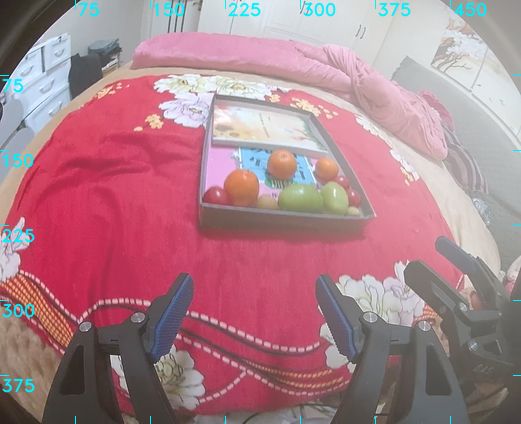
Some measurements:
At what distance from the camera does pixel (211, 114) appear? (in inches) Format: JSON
{"estimate_in": 12.3}
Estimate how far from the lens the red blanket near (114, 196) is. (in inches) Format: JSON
{"estimate_in": 7.8}
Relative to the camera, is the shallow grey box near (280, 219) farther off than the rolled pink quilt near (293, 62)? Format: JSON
{"estimate": false}
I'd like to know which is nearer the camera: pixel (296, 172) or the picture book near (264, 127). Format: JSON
{"estimate": "pixel (296, 172)"}
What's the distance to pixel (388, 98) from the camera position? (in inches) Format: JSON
{"estimate_in": 19.9}
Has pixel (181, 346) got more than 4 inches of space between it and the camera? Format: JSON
{"estimate": true}
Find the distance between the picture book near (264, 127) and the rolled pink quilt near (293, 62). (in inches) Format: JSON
{"estimate_in": 21.4}
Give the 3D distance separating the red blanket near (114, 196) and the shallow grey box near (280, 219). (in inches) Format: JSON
{"estimate_in": 7.8}
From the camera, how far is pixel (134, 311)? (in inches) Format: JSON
{"estimate_in": 5.8}
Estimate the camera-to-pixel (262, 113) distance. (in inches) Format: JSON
{"estimate_in": 14.8}
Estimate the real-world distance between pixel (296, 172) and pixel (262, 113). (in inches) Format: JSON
{"estimate_in": 7.1}
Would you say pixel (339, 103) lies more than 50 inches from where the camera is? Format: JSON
{"estimate": false}
